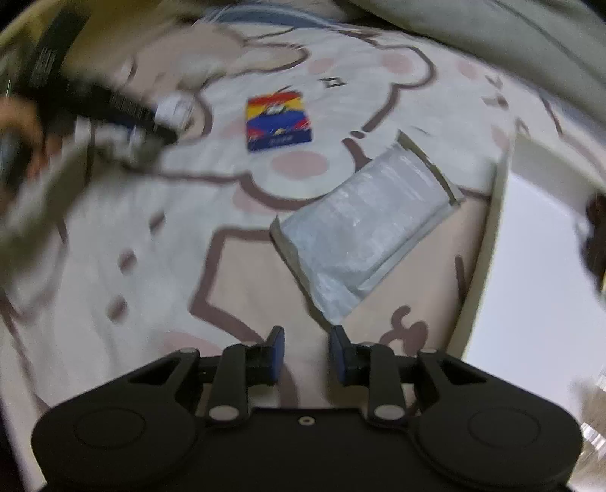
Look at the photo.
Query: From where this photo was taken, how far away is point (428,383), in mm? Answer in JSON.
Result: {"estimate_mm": 72}
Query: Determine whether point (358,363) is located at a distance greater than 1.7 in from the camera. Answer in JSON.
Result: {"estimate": true}
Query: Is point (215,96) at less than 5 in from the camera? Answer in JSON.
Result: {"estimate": false}
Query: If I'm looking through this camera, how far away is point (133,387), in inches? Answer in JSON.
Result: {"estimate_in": 2.3}
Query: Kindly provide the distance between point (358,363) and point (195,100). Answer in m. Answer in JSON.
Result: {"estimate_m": 0.363}
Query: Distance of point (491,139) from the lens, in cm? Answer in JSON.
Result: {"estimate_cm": 24.2}
